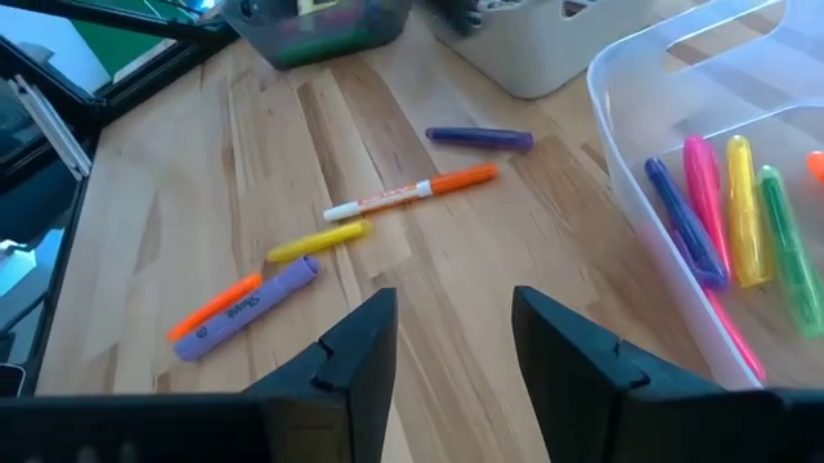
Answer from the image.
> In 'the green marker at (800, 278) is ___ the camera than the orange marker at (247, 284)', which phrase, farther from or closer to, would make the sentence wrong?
farther from
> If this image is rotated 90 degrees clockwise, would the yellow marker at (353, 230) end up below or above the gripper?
above
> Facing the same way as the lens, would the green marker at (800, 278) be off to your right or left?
right
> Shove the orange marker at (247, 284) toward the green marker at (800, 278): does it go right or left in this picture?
right
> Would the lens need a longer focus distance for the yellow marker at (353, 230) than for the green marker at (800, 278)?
yes
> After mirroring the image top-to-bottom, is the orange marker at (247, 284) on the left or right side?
left
